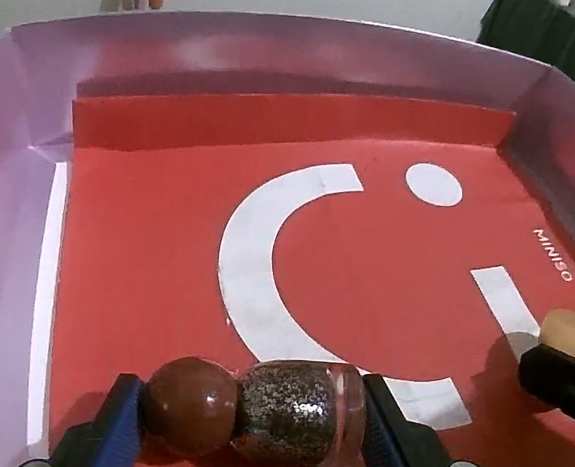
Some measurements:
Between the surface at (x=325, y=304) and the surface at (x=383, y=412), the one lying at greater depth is the surface at (x=325, y=304).
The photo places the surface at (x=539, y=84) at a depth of 0.250 m.
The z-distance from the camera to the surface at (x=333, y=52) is 0.211 m.
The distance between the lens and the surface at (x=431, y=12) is 1.211 m.
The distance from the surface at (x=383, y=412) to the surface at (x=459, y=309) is 0.096 m.
